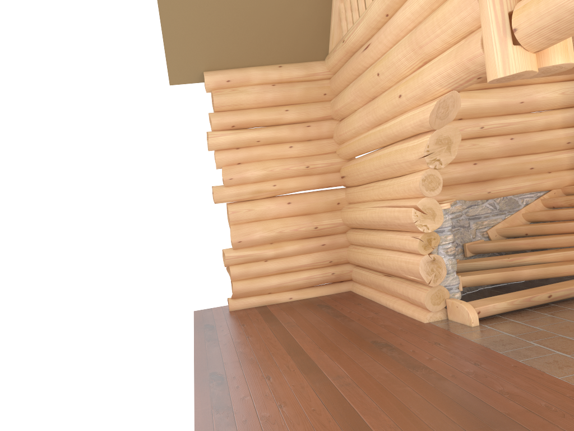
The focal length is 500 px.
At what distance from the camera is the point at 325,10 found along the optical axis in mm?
8836

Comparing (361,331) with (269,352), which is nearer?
(269,352)

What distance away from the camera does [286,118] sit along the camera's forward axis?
30.2 ft

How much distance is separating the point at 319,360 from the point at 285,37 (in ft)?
19.4

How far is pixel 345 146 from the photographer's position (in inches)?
352

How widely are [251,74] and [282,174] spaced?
6.19ft

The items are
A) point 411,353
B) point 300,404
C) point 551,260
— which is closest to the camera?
point 300,404

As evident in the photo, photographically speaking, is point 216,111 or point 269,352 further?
point 216,111

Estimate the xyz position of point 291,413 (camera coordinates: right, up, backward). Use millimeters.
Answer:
(41, -1684, -4236)

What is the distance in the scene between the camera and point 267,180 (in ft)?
30.5

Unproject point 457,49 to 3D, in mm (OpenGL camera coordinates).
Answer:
(1709, 1664, -4978)

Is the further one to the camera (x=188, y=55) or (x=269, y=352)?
(x=188, y=55)

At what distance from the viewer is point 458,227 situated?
25.9 ft

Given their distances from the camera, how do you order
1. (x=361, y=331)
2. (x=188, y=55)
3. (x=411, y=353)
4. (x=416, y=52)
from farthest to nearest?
(x=188, y=55), (x=361, y=331), (x=416, y=52), (x=411, y=353)

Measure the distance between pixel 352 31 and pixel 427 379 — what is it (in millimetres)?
5437

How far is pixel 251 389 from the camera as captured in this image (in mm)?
4929

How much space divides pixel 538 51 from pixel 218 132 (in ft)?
19.2

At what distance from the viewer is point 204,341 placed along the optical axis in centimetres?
713

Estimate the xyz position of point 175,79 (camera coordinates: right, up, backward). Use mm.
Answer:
(-2023, 2449, -8994)

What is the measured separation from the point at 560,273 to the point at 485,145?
2284mm

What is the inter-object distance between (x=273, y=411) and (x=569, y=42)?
4090 millimetres

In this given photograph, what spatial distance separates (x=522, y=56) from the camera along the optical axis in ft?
13.7

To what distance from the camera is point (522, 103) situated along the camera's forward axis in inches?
316
